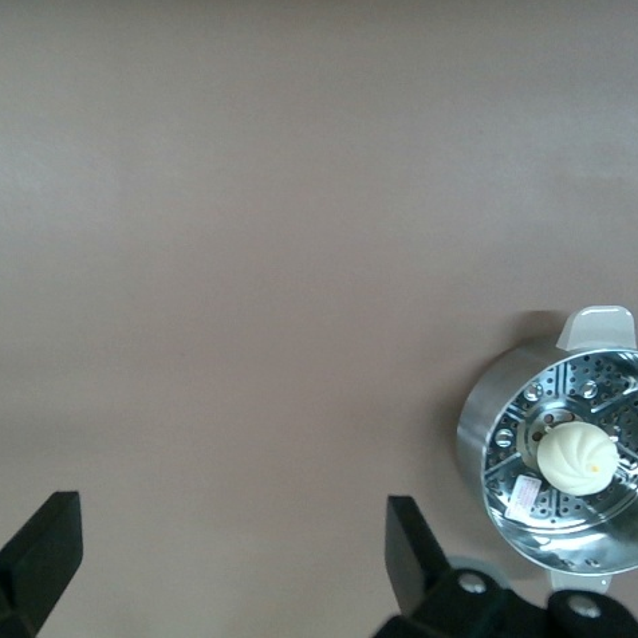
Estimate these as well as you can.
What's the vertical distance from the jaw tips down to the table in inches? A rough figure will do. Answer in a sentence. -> The tips are 16 in up.
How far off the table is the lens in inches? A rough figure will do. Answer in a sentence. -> It's 22 in up.
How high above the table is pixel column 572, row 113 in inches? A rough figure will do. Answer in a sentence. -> Its height is 0 in.
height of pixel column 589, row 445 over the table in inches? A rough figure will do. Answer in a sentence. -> It's 2 in up.
